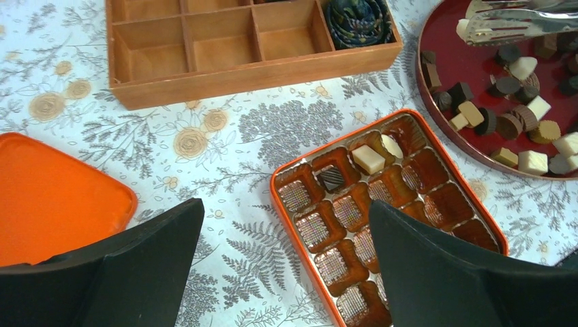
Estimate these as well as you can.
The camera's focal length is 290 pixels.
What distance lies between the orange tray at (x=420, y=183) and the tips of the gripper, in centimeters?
Distance is 23.8 cm.
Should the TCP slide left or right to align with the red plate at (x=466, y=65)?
Right, no doubt.
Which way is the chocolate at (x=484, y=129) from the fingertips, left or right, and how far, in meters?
Approximately 0.244 m right.
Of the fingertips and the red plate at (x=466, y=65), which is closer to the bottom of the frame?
The fingertips are closer to the bottom edge than the red plate at (x=466, y=65).
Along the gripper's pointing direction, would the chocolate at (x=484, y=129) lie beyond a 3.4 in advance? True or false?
true
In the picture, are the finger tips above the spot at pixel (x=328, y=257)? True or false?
True.
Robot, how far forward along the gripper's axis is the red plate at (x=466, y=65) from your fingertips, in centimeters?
That'd be 29.2 cm.
